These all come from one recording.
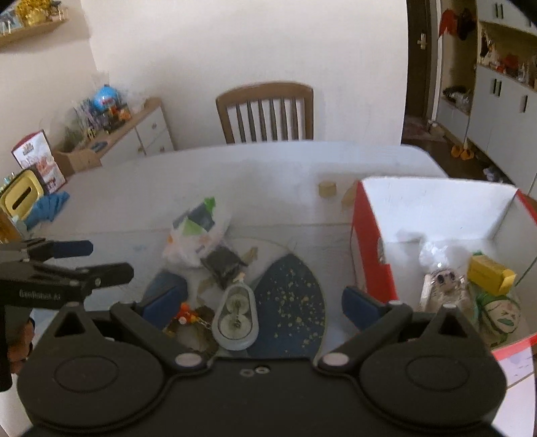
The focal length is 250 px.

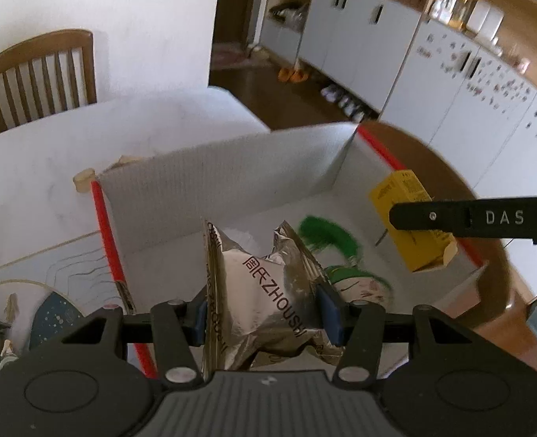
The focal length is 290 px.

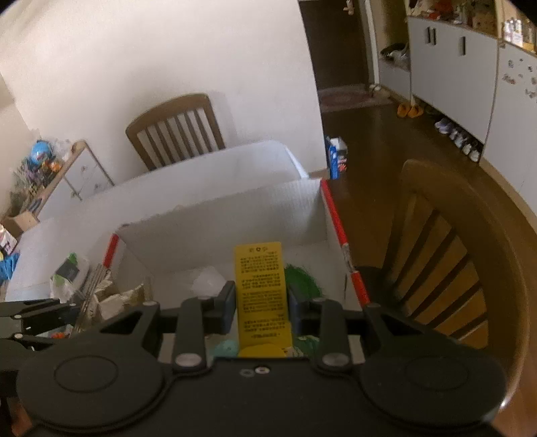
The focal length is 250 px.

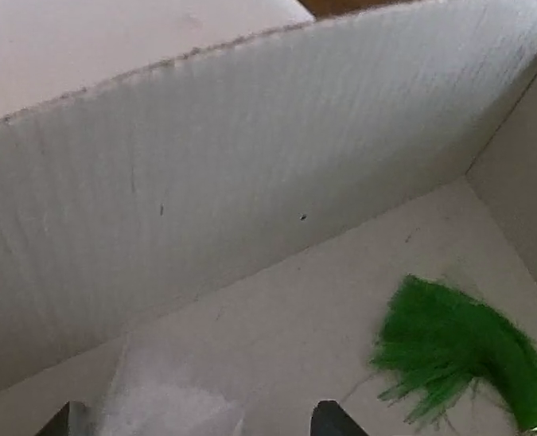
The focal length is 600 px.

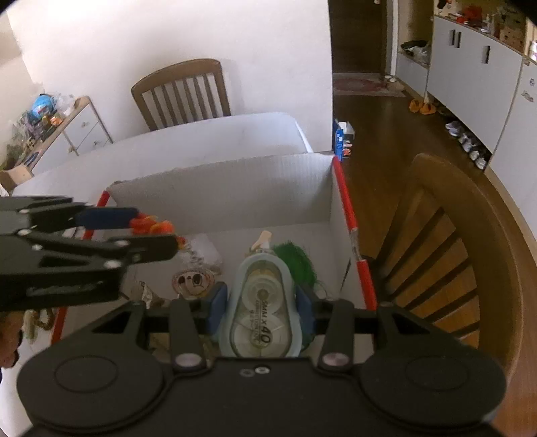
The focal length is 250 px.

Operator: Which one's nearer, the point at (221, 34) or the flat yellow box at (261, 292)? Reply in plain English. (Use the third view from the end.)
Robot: Of the point at (221, 34) and the flat yellow box at (261, 292), the shallower in depth is the flat yellow box at (261, 292).
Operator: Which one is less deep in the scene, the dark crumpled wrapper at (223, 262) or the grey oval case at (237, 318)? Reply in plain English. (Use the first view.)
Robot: Of the dark crumpled wrapper at (223, 262) and the grey oval case at (237, 318), nearest the camera position is the grey oval case.
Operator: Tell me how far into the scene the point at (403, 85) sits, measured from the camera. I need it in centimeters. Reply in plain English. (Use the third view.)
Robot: From where the picture was taken, the point at (403, 85) is about 192 centimeters away.
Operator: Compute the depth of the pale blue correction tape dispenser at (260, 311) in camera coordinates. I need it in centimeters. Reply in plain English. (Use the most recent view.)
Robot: Looking through the camera, the pale blue correction tape dispenser at (260, 311) is about 12 centimeters away.
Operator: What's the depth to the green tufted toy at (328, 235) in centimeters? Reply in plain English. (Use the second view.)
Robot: The scene depth at the green tufted toy at (328, 235) is 34 centimeters.
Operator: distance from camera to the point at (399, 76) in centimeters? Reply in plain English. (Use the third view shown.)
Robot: By my estimate, the point at (399, 76) is 191 centimeters from the camera.
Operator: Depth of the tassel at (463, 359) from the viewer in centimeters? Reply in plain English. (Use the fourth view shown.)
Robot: The distance from the camera to the tassel at (463, 359) is 20 centimeters.
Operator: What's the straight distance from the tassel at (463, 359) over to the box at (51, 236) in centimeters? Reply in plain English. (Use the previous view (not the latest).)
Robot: The distance from the tassel at (463, 359) to the box at (51, 236) is 15 centimeters.
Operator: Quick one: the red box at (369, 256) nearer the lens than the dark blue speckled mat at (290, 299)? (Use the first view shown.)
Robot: Yes
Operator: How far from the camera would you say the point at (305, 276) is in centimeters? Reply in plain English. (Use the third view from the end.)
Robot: Along the camera's viewing axis, the point at (305, 276) is 31 centimeters out.
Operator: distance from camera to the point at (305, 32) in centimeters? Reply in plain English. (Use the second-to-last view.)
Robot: The point at (305, 32) sits 12 centimeters from the camera.
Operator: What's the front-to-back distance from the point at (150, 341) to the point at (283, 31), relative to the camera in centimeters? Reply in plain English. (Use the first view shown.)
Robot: Along the optical axis, the point at (283, 31) is offset behind the point at (150, 341) by 82 centimeters.
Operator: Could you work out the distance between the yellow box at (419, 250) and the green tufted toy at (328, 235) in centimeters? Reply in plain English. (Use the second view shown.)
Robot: The estimated distance from the green tufted toy at (328, 235) to the yellow box at (419, 250) is 16 centimeters.
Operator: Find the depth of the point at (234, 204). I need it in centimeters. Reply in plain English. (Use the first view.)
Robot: The range from the camera to the point at (234, 204) is 44 centimeters.
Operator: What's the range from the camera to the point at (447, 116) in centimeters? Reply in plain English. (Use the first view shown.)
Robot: The photo places the point at (447, 116) at a depth of 203 centimeters.
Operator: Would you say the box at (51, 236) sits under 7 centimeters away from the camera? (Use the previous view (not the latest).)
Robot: No
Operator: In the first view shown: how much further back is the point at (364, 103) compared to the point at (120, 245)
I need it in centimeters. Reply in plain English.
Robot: The point at (364, 103) sits deeper in the scene than the point at (120, 245), by 70 centimeters.
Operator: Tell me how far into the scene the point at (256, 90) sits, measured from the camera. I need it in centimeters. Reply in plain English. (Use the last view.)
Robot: The estimated depth of the point at (256, 90) from the camera is 114 centimeters.
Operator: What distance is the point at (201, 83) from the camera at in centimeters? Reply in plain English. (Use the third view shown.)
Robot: The scene depth at the point at (201, 83) is 104 centimeters.
